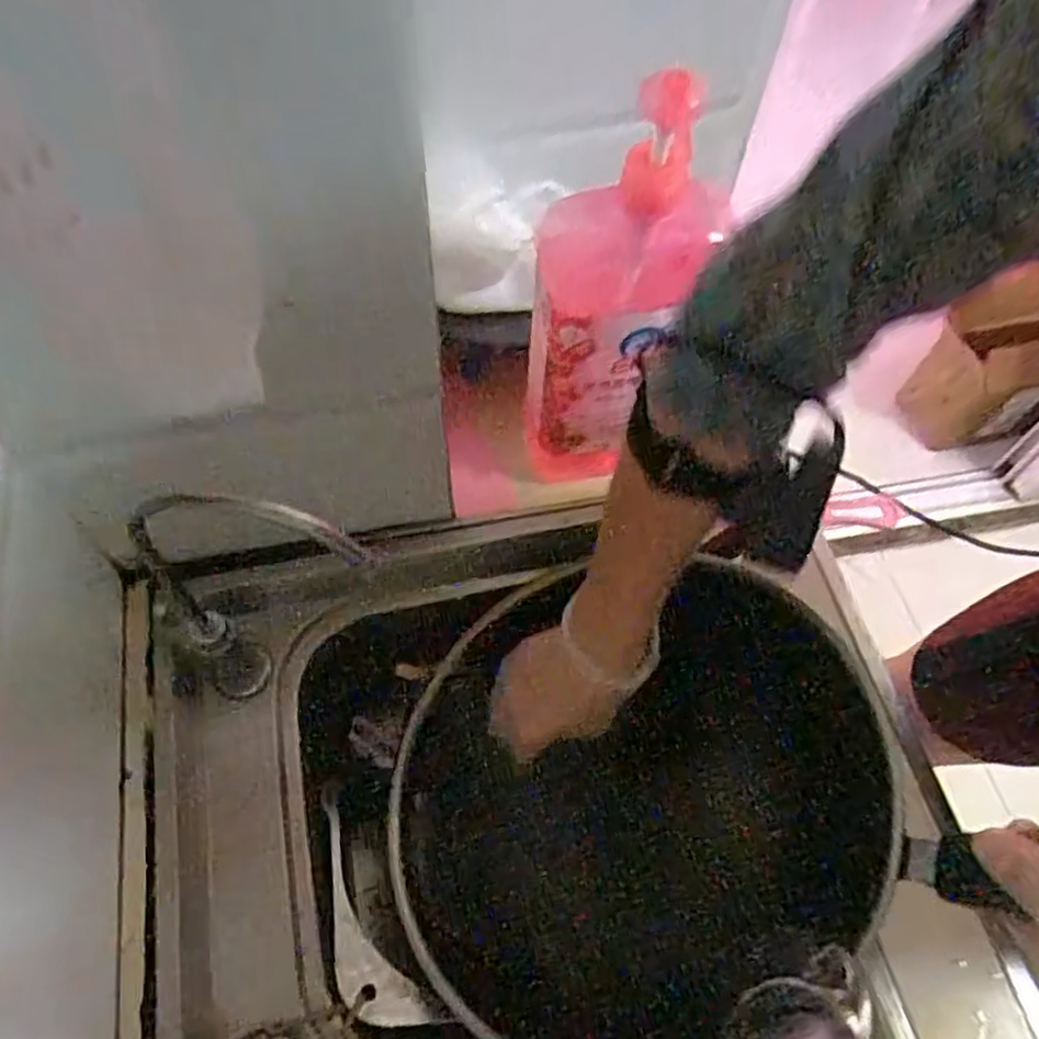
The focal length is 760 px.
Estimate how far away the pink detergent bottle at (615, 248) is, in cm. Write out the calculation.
Edge pixels: (701, 90), (528, 450)
Real size: about 25.5 cm
Size in the image = sqrt((701 - 528)^2 + (450 - 90)^2) = 399 px
Distance from the camera = focal length * real size / size in the image = 760 * 25.5 / 399 = 48.6 cm
